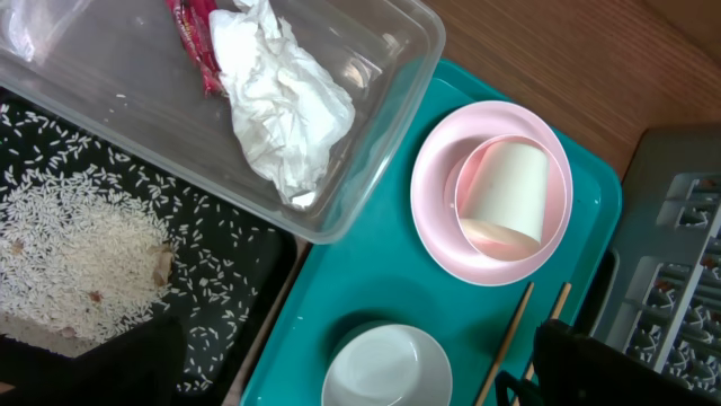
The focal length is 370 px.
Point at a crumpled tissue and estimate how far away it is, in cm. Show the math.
Location: (283, 103)
Edges: (209, 23), (328, 164)
Span in pixels = sqrt((328 - 209)**2 + (164 - 23)**2) = 185 px
True span ~ 14.2 cm
Depth = focal length * true span / span in pixels = 370 * 14.2 / 185 = 28.4 cm
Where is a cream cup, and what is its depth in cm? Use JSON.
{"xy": [507, 192], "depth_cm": 31.6}
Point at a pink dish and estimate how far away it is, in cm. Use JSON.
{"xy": [445, 241], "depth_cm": 36.4}
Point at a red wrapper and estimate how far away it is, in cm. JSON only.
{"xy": [197, 40], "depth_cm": 27.9}
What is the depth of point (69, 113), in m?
0.216
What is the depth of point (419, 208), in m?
0.355
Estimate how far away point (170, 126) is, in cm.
31.1
